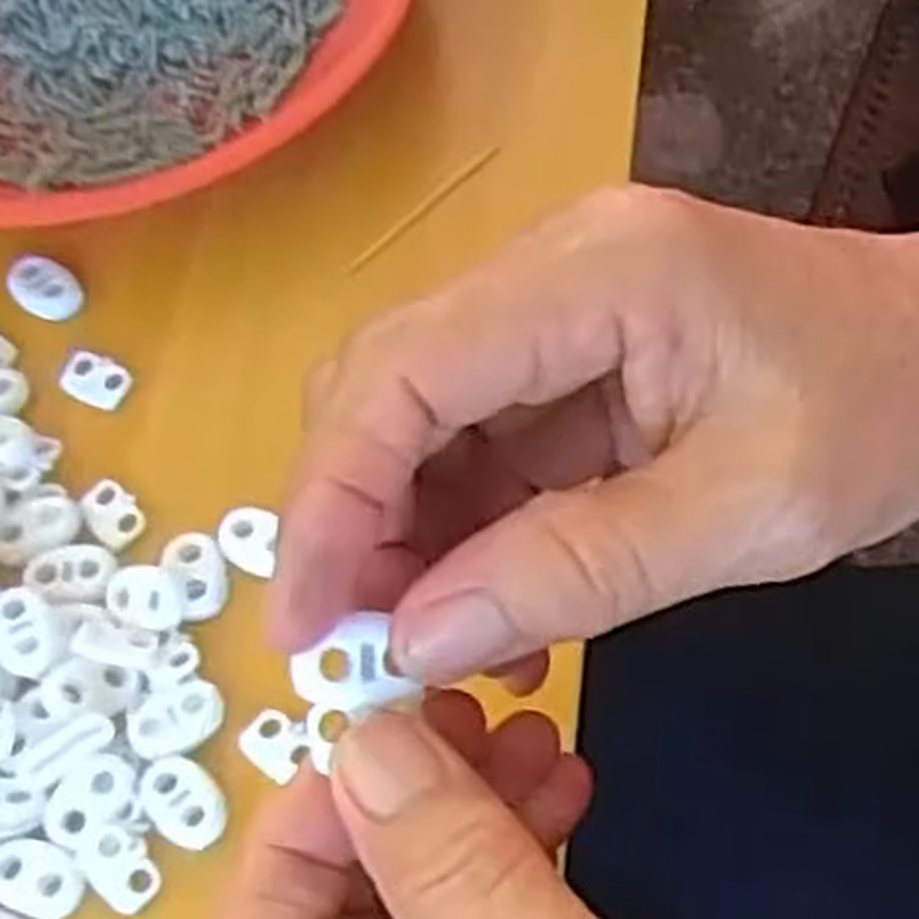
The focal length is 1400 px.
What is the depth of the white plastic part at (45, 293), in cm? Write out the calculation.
Edge pixels: (5, 290), (84, 290)
Real size: about 2.2 cm
Size in the image = 84 - 5 = 79 px
Distance from the camera = focal length * real size / size in the image = 1400 * 2.2 / 79 = 39.0 cm
